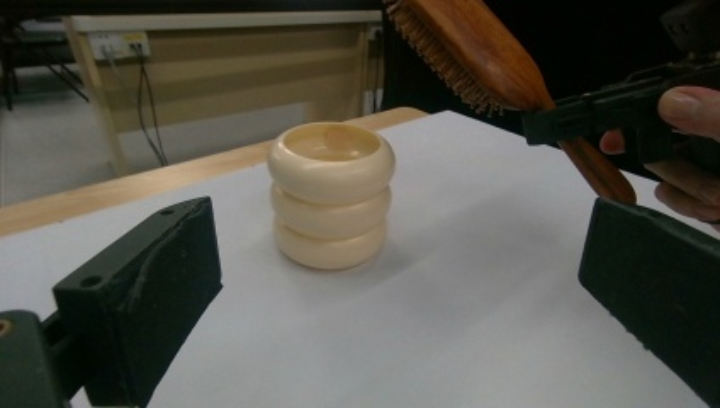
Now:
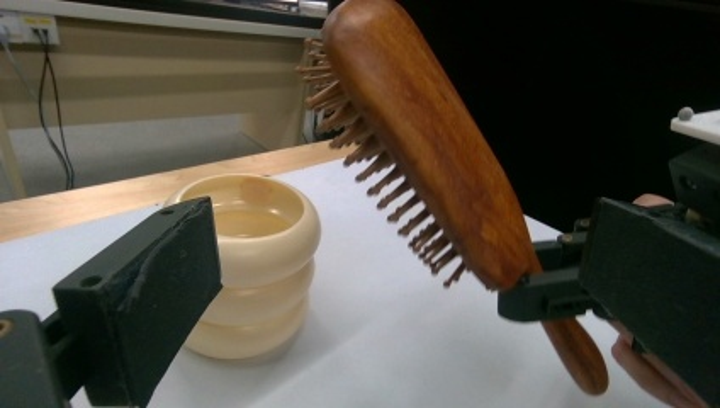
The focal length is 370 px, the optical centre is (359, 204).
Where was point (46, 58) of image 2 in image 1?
[142, 69]
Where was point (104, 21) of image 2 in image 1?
[184, 29]
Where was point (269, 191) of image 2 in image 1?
[349, 137]
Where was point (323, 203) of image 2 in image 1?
hidden
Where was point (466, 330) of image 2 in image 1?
[529, 253]
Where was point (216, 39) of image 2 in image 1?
[278, 34]
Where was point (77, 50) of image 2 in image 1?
[164, 58]
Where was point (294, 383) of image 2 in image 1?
[379, 288]
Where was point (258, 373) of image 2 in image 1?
[350, 280]
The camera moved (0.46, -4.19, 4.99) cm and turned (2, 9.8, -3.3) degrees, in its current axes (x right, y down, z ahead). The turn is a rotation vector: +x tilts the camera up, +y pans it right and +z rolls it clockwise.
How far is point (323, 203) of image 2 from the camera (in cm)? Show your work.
In image 1: hidden, so can't triangulate
Depth ~ 45.5 cm
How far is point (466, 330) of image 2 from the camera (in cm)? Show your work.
In image 1: (529, 253)
Lens distortion: small
Corrected for the turn = (529, 253) rotated by (-2, -9.8, 3.3) degrees = (455, 270)
Shift in y = 270 - 330 = -60 px
Pixels from centre = 270 - 204 = 66 px
Depth = (focal length * move down - pixels from centre * move ahead) / shift = (370 * (-4.19) - 66 * 4.99) / (-60) = (-1550.3 - 329.34) / (-60) = -1879.64 / (-60) = 31.3 cm
